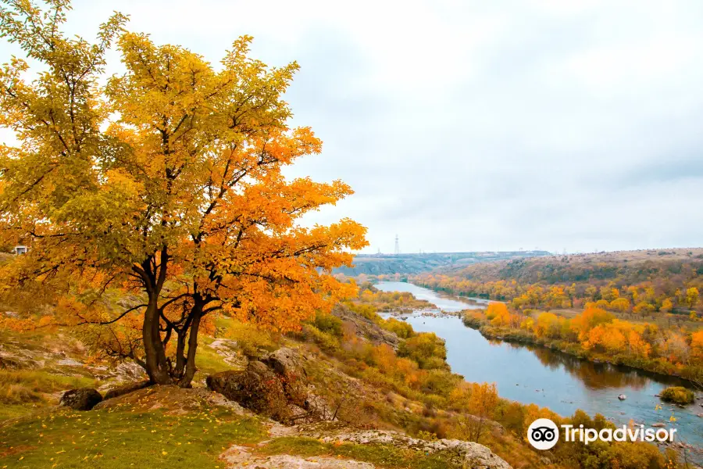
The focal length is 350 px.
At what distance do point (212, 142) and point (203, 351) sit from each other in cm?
2321

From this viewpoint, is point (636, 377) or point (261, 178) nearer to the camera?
point (261, 178)

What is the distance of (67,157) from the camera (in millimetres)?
8742

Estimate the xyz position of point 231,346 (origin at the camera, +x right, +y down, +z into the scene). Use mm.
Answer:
(-11162, 10435, 32625)

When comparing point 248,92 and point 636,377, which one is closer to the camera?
point 248,92

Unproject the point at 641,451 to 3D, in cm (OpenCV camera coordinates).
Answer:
(2668, 1993, 3222)

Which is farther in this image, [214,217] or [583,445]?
[583,445]

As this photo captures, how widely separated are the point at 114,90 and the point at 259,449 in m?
11.3

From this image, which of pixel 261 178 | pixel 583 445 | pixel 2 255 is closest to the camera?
pixel 261 178

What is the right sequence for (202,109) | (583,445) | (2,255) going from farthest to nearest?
(583,445) > (2,255) > (202,109)

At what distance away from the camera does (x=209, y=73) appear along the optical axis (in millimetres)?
10227

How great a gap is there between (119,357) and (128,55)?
11.2 metres

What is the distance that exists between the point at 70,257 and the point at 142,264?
6.59 ft

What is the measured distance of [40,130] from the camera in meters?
8.92

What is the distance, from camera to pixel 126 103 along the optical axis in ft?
33.6

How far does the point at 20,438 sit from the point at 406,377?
43549mm

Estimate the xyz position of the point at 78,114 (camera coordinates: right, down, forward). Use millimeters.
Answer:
(-7194, -3159, 9234)

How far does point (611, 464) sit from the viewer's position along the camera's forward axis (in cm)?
3197

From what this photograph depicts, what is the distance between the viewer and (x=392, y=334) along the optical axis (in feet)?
216

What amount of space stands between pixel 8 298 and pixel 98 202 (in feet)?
17.7

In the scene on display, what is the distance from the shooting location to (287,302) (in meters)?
10.3

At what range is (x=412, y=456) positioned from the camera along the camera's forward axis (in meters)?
9.05

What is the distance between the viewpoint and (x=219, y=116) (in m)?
10.4
